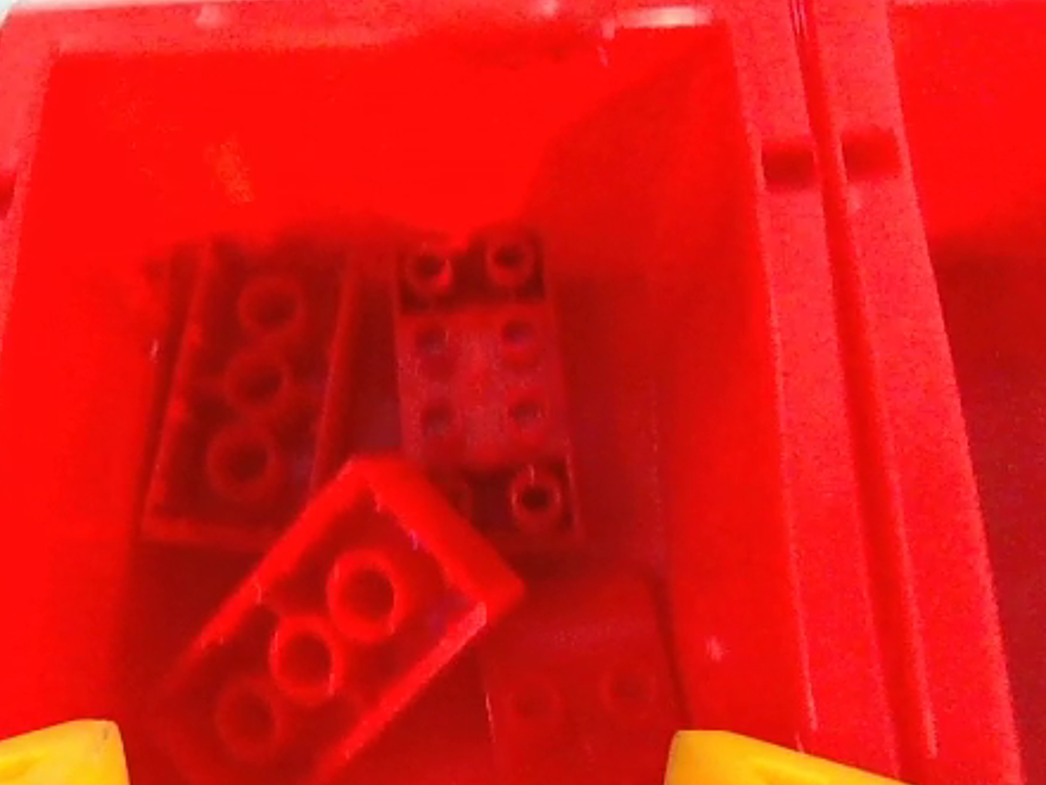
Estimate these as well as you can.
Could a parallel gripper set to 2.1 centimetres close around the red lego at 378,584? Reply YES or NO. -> NO
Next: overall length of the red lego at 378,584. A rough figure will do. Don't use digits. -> Six centimetres
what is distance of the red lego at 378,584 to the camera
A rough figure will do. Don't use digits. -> Sixteen centimetres
